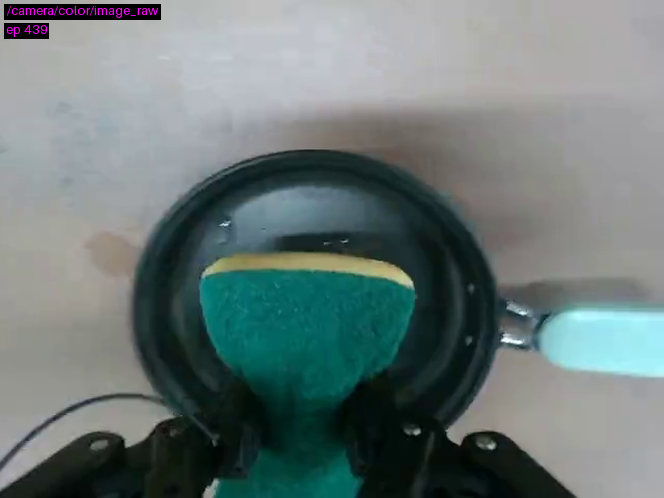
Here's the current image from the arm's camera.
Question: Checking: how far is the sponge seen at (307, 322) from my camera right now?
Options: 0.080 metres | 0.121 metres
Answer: 0.121 metres

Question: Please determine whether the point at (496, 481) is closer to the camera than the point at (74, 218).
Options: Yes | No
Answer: Yes

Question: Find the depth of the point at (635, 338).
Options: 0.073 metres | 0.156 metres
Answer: 0.156 metres

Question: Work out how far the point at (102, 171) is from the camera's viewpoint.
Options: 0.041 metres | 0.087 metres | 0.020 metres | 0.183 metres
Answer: 0.183 metres

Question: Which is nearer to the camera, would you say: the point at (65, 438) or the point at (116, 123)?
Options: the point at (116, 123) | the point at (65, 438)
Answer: the point at (116, 123)

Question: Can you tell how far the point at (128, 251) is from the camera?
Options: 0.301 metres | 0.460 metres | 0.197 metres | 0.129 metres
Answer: 0.197 metres

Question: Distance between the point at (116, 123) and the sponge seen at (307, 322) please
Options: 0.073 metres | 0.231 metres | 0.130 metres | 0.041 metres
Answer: 0.130 metres

